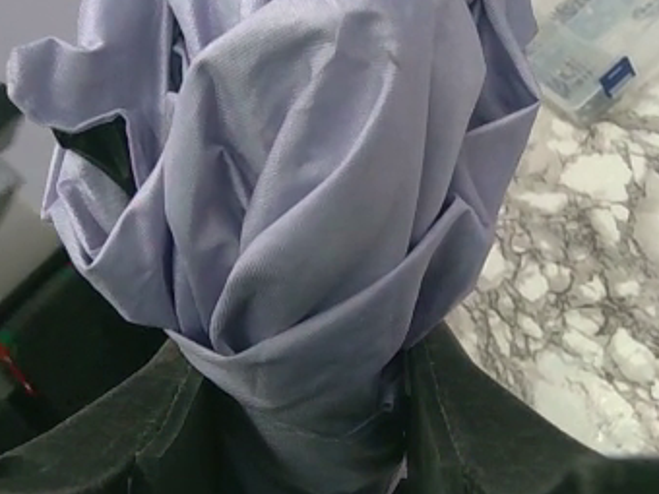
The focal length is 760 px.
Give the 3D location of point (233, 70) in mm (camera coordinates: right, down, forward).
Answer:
(-11, -21, 91)

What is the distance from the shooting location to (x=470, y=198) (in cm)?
10.8

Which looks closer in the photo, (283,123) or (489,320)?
(283,123)

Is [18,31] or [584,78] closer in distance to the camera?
[584,78]

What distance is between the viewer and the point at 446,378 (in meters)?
0.102

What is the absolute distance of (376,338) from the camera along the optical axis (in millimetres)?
104

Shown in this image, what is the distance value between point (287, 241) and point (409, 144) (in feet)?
0.061

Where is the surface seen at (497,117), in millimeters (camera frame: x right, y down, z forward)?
(25, -19, 111)

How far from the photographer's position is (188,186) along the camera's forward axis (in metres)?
0.095

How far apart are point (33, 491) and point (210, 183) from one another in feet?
0.140

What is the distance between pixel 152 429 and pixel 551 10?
2.066ft

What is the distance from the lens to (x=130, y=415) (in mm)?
93

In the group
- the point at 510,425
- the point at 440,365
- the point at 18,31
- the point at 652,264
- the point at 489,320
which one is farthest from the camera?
the point at 18,31

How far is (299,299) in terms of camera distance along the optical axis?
0.097 meters

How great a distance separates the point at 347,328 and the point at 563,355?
0.448m

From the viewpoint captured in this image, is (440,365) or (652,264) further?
(652,264)

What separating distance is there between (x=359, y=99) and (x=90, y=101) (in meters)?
0.042

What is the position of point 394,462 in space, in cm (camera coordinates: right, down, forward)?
(1.0, 3.4, 12.2)

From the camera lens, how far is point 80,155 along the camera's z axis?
4.34 inches

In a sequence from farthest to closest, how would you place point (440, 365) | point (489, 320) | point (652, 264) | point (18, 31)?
point (18, 31) → point (489, 320) → point (652, 264) → point (440, 365)

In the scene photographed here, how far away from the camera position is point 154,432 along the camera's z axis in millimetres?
89

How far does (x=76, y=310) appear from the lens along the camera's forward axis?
199mm
